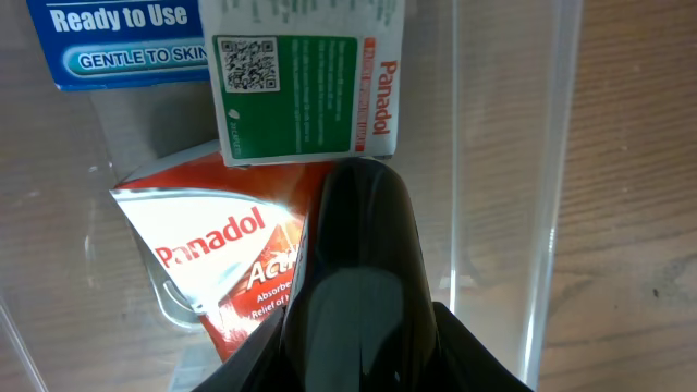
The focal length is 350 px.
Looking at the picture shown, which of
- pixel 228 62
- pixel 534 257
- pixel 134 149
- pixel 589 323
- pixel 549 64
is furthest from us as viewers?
pixel 589 323

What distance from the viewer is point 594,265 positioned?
0.206m

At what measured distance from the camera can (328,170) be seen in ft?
0.381

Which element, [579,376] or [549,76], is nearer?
[549,76]

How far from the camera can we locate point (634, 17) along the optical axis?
6.44 inches

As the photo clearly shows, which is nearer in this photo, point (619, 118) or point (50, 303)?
point (50, 303)

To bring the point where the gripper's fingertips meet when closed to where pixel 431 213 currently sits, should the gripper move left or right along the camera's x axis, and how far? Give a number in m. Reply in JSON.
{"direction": "right", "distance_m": 0.041}

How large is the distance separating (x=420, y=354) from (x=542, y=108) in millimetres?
147

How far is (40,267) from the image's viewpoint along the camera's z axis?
14.8 centimetres

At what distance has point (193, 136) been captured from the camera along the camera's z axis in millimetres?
144

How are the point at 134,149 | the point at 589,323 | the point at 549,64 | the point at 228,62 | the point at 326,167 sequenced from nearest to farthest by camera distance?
the point at 228,62 < the point at 326,167 < the point at 134,149 < the point at 549,64 < the point at 589,323

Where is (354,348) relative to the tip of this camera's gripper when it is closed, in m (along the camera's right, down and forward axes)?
(0.001, -0.005, -0.029)

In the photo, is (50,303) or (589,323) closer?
(50,303)

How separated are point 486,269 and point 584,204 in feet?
0.210

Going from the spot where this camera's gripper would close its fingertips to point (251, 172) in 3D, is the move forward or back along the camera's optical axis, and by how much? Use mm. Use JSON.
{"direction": "forward", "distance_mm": 22}

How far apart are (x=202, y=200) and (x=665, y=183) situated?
241mm

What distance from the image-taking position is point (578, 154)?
18.1 centimetres

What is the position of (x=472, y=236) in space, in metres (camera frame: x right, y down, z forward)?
(0.063, 0.021, 0.184)

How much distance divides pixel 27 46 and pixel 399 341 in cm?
15.9

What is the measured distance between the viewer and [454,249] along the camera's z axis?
184 millimetres

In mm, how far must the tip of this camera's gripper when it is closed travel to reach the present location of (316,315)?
29

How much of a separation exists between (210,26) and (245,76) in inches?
0.54

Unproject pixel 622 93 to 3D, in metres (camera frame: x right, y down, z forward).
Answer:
(0.135, -0.052, 0.174)

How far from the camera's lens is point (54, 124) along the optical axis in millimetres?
134

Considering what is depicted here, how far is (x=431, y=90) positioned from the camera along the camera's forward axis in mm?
157

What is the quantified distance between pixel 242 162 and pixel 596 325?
0.784 ft

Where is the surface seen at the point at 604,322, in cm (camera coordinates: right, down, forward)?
(16.1, 8.0, 22.3)
